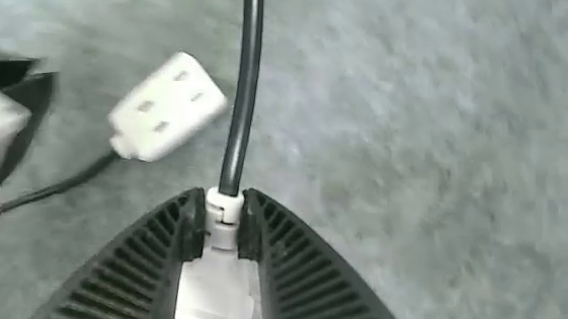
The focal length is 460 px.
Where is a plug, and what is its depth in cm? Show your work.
Location: (177, 99)
Edges: (115, 150), (208, 75)
Span in the image = sqrt((208 - 115)^2 + (150 - 75)^2) = 119 px
Physical span ≈ 5.9 cm
Distance from the camera = focal length * physical span / span in the image = 460 * 5.9 / 119 = 22.8 cm
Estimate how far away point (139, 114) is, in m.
0.211
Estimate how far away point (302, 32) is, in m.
0.233
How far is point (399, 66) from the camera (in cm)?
23.3
